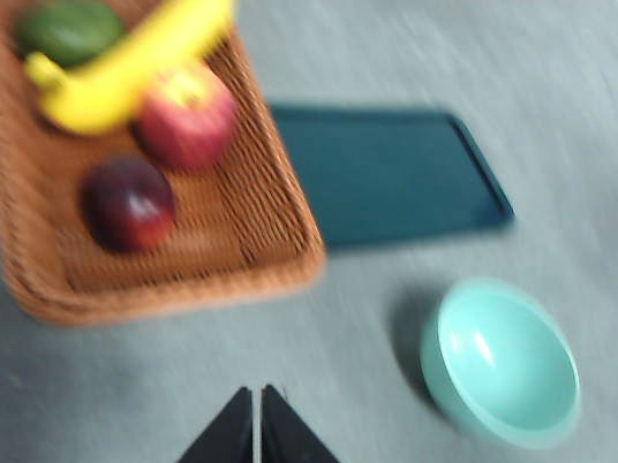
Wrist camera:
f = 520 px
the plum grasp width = 5.6 centimetres
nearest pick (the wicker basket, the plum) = the plum
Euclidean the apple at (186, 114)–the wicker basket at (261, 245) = 10.5 centimetres
